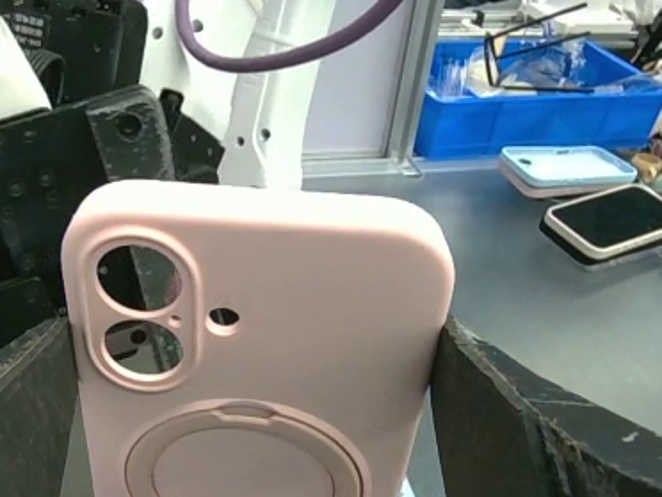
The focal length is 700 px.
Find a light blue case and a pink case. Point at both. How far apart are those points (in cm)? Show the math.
Light blue case: pixel (541, 166), depth ~ 81.2 cm
Pink case: pixel (248, 467), depth ~ 15.7 cm
Gap in the image plane ~ 37.4 cm
Depth gap = 81.2 - 15.7 = 65.5 cm
Straight-line distance = sqrt(gap in the image plane**2 + depth gap**2) = sqrt(37.4**2 + 65.5**2) = 75.4 cm
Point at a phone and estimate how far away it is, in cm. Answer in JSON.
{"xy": [616, 223], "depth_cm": 73.0}
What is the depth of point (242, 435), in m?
0.15
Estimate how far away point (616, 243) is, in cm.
70.4
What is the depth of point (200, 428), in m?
0.15
